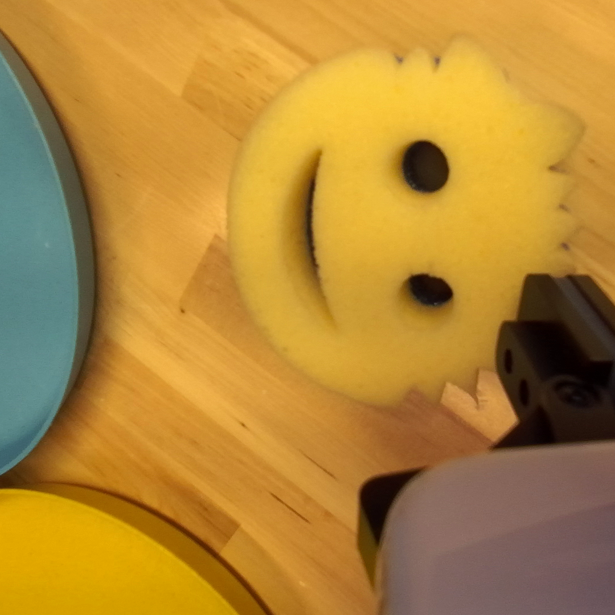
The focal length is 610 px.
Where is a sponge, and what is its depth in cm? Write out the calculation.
Position in the image: (370, 234)
Edge pixels: (285, 358), (505, 75)
Span in the image = sqrt((505 - 285)^2 + (358 - 75)^2) = 358 px
Physical span: about 10.0 cm
Distance from the camera = focal length * physical span / span in the image = 610 * 10.0 / 358 = 17.0 cm
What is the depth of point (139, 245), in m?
0.247
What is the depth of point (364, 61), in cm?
16.2
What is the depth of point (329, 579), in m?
0.261
